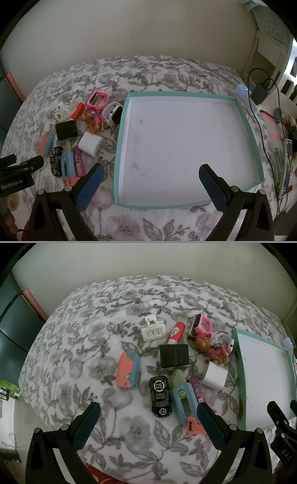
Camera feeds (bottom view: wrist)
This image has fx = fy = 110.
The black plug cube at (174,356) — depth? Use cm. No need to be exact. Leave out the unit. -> 20
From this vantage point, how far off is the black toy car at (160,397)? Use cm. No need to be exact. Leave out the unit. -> 18
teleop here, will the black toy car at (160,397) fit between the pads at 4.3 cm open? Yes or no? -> Yes.
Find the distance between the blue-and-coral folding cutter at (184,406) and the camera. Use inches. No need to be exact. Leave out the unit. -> 7
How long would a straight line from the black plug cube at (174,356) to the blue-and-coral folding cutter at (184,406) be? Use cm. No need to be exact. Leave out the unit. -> 9
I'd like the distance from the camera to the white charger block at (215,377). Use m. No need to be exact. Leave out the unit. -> 0.18
